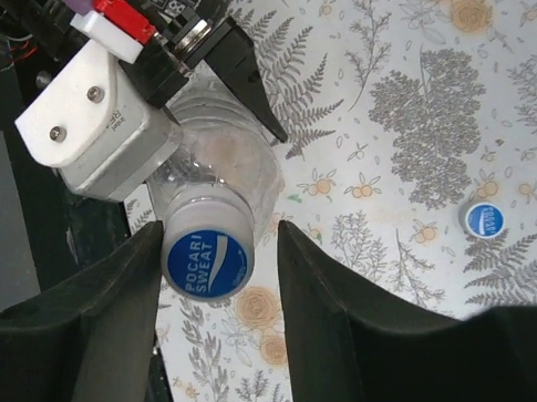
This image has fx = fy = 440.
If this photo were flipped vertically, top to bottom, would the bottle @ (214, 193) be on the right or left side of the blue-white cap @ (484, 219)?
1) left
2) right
1
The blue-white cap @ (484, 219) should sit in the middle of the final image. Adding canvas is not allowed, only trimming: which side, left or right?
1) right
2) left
2
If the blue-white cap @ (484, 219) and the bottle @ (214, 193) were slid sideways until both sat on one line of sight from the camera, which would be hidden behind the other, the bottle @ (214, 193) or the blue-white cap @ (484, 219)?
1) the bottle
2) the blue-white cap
2
